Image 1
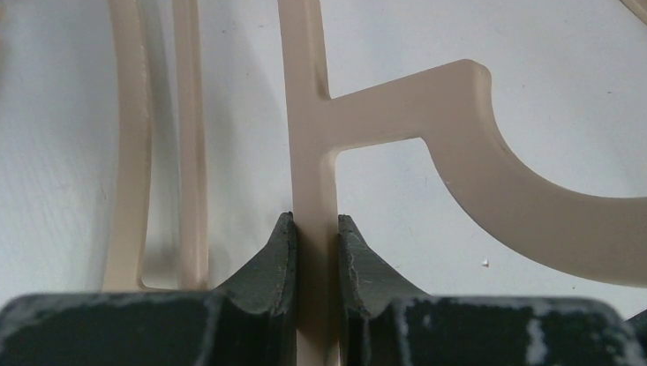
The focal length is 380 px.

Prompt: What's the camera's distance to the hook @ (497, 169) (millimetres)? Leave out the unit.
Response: 89

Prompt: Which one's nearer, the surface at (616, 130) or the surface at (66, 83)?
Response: surface at (66, 83)

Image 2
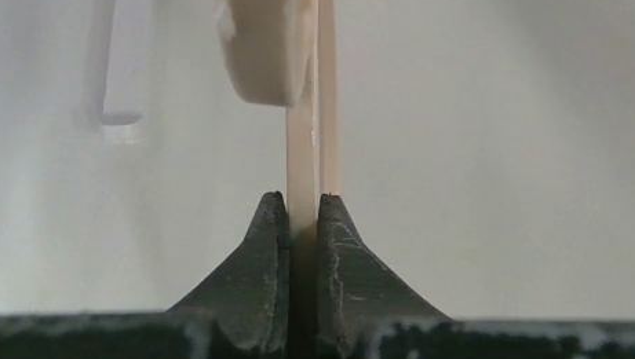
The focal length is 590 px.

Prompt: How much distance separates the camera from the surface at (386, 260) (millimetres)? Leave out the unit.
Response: 415

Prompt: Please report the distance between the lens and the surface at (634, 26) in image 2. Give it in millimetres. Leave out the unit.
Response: 479

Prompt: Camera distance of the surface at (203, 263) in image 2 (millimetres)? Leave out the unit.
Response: 411

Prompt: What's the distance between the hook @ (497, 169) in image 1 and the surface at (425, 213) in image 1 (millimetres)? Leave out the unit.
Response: 147

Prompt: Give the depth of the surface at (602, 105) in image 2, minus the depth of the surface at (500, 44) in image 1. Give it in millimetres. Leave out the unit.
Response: 200

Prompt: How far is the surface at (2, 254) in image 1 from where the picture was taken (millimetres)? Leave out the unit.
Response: 197

